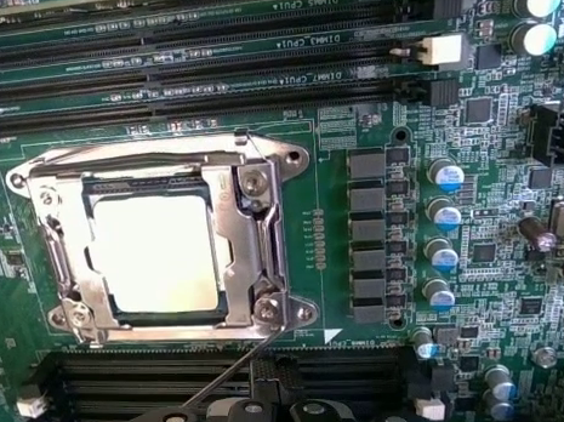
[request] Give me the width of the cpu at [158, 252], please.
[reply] Best guess: 4.4 centimeters.
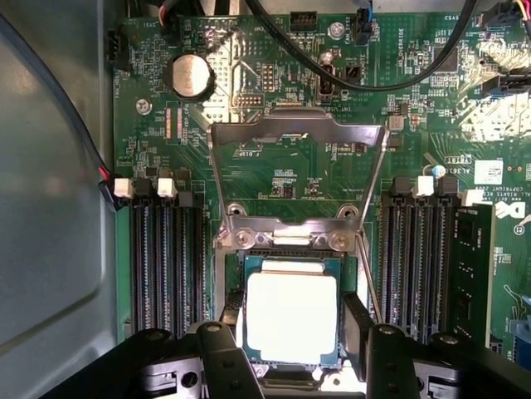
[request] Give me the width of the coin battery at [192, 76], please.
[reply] Best guess: 2.3 centimeters.
